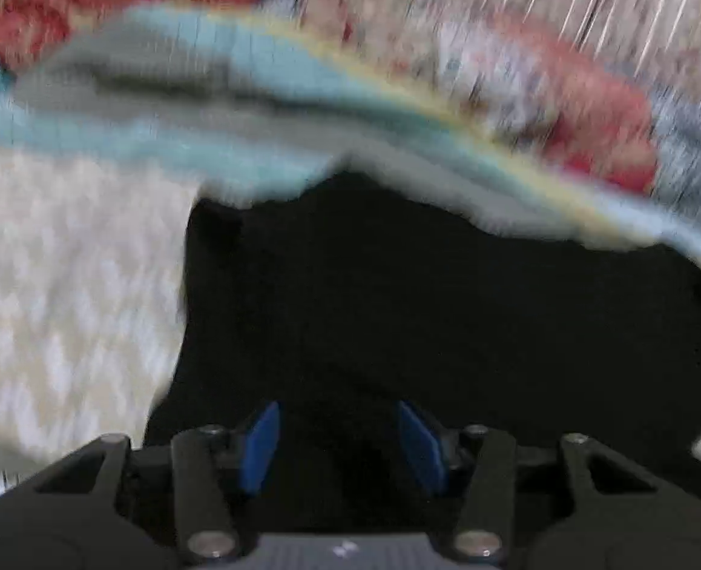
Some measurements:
Q: Find the depth of the spot at (490,49).
A: 0.555 meters.
Q: Find out if the spot at (166,50) is farther than 0.3 meters from the camera
Yes or no?
A: yes
Q: please estimate depth for the spot at (251,323)
A: About 0.232 meters from the camera.
